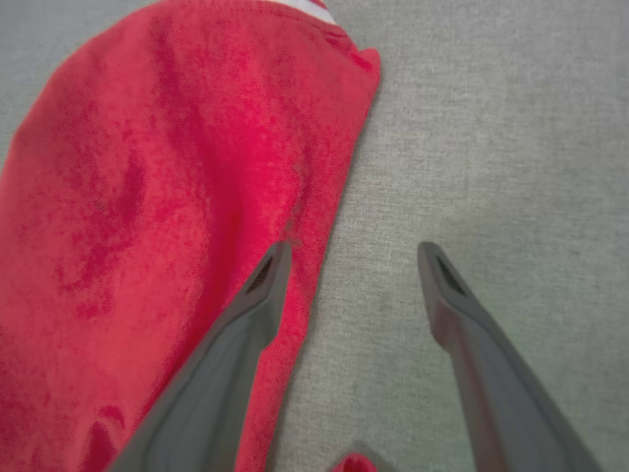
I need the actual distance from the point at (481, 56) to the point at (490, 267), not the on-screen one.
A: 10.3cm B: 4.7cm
A

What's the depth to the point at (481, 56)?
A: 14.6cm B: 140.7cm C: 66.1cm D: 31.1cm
A

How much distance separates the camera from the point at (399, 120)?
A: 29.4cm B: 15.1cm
B

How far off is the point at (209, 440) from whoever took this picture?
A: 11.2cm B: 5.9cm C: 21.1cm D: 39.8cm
B

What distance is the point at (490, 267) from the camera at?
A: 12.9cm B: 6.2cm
A

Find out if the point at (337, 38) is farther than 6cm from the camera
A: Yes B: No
A

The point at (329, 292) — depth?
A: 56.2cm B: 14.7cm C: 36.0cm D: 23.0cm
B

